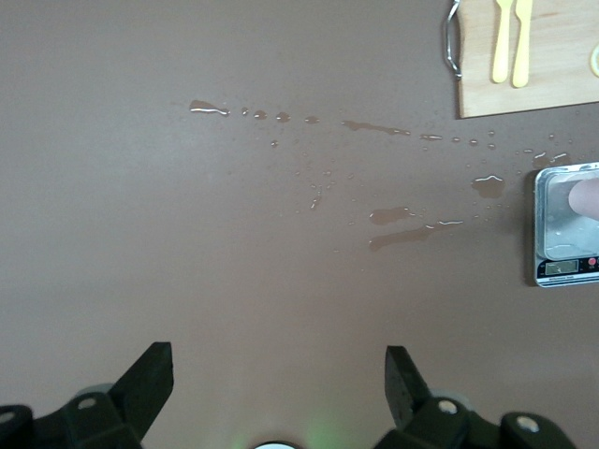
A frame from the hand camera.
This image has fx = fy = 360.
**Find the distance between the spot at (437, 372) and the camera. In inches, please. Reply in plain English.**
Seen from the camera, the spot at (437, 372) lies at a depth of 26 in.

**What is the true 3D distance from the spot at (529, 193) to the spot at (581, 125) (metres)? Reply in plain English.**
Taking depth into account, the spot at (529, 193) and the spot at (581, 125) are 0.13 m apart.

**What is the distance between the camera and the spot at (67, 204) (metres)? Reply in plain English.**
The distance from the camera to the spot at (67, 204) is 0.61 m.

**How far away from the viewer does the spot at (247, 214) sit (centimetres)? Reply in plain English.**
The spot at (247, 214) appears at a camera distance of 62 cm.

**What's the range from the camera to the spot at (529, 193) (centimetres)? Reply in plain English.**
From the viewpoint of this photo, the spot at (529, 193) is 60 cm away.

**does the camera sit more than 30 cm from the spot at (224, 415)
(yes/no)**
yes

